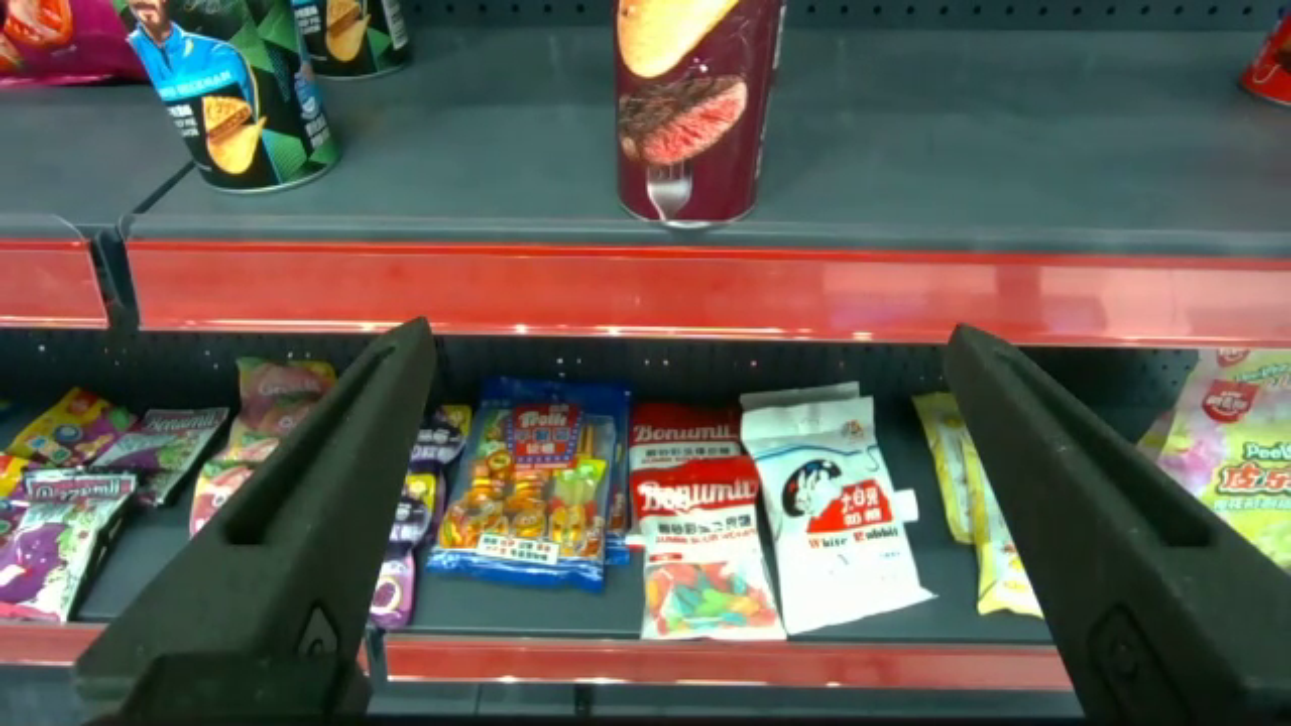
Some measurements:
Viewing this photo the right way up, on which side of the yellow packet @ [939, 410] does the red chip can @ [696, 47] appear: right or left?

left

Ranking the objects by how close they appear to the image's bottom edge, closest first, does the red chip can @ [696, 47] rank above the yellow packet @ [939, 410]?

no

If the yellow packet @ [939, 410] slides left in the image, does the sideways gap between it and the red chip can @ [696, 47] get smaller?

yes

